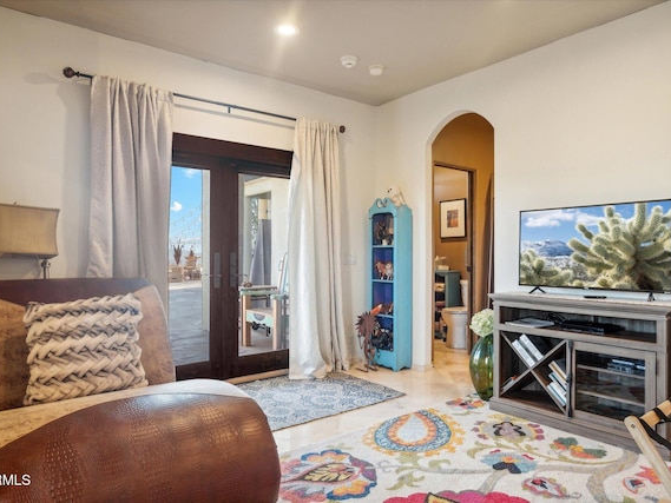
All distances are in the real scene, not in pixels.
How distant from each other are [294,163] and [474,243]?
2398mm

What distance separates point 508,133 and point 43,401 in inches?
139

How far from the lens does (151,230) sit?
3204 mm

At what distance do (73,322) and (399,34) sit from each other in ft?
8.81

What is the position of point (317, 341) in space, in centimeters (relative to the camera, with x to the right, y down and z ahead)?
(-16, 79, 403)

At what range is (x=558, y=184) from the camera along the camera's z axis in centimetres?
336

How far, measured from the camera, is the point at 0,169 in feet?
8.95

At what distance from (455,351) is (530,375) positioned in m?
2.11

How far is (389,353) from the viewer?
14.1 ft

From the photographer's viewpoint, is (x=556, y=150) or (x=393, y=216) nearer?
(x=556, y=150)

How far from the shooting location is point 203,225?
3.74m

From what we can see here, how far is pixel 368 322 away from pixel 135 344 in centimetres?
243

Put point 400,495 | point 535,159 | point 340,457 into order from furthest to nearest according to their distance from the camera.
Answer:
point 535,159 > point 340,457 > point 400,495

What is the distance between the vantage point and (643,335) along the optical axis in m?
2.73

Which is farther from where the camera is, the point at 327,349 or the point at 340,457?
the point at 327,349

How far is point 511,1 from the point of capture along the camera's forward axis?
2.77 metres

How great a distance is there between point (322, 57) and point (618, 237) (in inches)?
95.0

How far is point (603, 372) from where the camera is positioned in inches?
107

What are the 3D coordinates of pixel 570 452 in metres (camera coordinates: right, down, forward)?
(1.26, 1.09, 2.50)

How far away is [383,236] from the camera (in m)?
4.48

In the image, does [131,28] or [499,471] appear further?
[131,28]

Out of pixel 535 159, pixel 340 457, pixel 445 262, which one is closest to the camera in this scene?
pixel 340 457

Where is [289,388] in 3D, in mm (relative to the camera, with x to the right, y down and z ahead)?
(-373, 1103, 3686)
